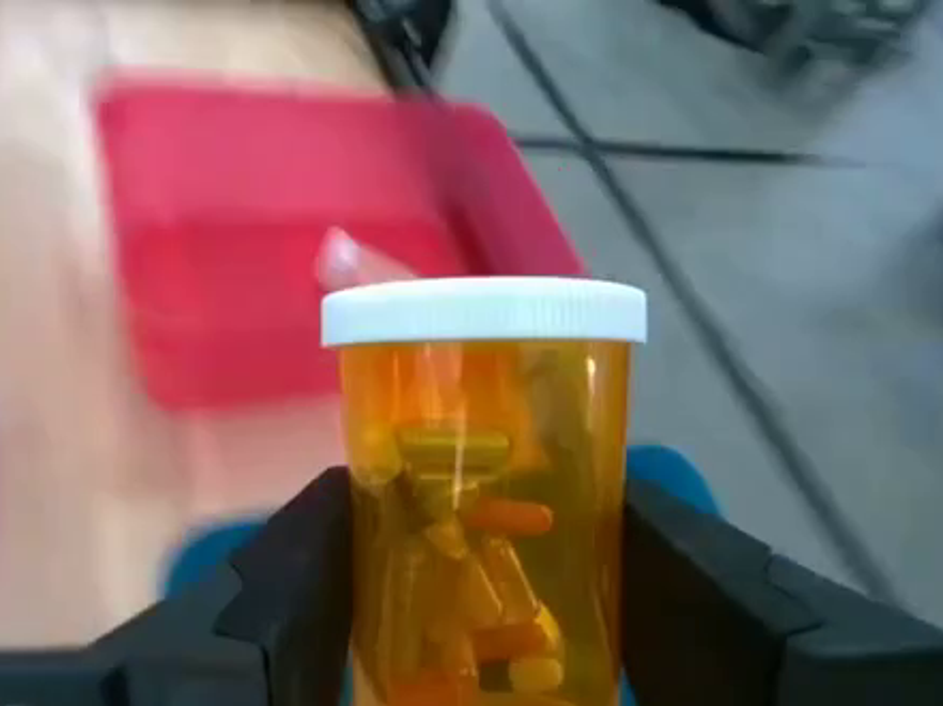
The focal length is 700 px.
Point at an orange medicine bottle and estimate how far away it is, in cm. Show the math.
Position in the image: (484, 561)
Edge pixels: (356, 523), (619, 523)
Apparent span = 619 - 356 = 263 px
Physical span ≈ 3.3 cm
Depth = focal length * physical span / apparent span = 700 * 3.3 / 263 = 8.8 cm
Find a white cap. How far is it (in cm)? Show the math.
Position in the image: (484, 313)
Edge pixels: (321, 313), (646, 308)
Apparent span = sqrt((646 - 321)^2 + (313 - 308)^2) = 325 px
Physical span ≈ 4.1 cm
Depth = focal length * physical span / apparent span = 700 * 4.1 / 325 = 8.8 cm
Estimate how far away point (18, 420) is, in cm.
25.0
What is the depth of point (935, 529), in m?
1.626
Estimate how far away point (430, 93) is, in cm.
42.9
